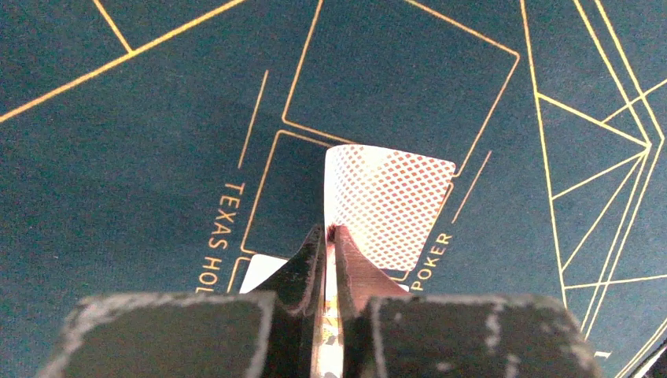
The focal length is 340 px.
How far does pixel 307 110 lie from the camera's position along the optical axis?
137 mm

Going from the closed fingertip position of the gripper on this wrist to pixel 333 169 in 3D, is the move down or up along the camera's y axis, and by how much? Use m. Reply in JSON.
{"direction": "up", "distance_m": 0.026}

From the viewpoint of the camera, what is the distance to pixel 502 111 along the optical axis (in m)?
0.155

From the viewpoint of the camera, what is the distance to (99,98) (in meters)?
0.120

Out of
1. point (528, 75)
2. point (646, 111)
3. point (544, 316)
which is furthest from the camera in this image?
point (646, 111)

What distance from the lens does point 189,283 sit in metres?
0.158

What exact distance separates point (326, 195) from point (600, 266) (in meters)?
0.191

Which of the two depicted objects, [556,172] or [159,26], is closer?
[159,26]

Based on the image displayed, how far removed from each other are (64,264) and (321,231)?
111 millimetres

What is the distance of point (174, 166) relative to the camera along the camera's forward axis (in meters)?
0.135

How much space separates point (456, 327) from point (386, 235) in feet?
0.452

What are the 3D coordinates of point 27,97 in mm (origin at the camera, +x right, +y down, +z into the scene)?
(-106, -32, 115)

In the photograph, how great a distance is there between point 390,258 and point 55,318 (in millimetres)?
158

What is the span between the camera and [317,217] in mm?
158

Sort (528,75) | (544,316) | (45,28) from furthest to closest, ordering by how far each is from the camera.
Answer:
(528,75)
(45,28)
(544,316)

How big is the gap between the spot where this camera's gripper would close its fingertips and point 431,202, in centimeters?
5.4

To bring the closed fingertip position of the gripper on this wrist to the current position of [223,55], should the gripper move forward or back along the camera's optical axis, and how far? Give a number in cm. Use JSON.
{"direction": "back", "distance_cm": 2.7}

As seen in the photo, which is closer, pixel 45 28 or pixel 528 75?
pixel 45 28

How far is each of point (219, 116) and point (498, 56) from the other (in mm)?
119

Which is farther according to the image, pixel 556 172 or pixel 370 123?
pixel 556 172

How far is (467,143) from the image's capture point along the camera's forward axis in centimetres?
15.8

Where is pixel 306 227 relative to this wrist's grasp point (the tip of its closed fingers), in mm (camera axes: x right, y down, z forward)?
(-11, 0, 9)

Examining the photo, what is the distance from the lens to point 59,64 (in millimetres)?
113

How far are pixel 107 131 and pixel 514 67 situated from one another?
0.168 metres

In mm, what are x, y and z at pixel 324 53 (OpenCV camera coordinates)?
(-4, -52, 130)

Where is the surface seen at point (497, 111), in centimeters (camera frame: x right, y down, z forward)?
(7.4, -3.6, 15.4)

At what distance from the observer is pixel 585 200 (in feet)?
0.618
